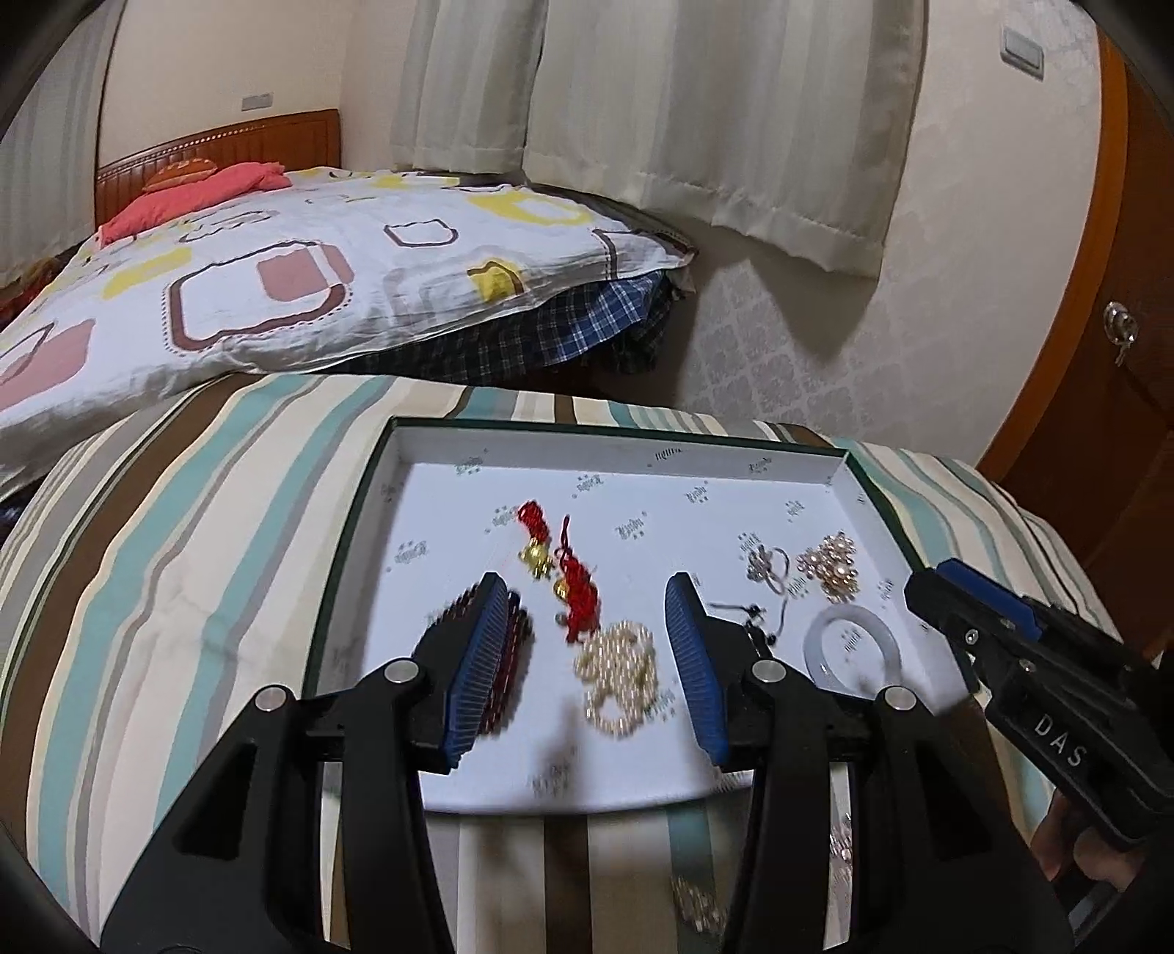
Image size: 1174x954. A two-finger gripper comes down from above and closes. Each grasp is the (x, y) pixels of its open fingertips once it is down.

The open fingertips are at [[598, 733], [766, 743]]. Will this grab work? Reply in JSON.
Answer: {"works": false, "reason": "slips"}

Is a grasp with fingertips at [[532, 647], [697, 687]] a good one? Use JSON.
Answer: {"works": true}

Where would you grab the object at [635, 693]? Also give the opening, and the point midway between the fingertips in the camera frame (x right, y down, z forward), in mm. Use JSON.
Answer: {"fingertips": [[552, 655], [677, 692]], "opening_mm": 58, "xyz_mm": [13, 89, 185]}

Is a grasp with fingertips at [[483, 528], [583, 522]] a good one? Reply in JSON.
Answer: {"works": true}

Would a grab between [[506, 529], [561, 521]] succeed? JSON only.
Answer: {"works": true}

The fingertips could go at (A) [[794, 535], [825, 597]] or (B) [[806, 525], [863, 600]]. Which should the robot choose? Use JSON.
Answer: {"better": "B", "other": "slips"}

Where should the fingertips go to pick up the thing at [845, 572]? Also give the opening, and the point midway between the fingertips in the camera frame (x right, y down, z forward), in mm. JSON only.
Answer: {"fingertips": [[818, 534], [841, 591]], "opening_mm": 47, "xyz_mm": [156, 56, 256]}

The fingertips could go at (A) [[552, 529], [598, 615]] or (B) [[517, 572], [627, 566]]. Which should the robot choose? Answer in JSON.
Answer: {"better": "B", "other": "slips"}

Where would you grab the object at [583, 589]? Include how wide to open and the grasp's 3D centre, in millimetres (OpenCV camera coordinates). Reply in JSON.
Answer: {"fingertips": [[547, 583], [605, 577]], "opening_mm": 31, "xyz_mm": [-5, 54, 221]}

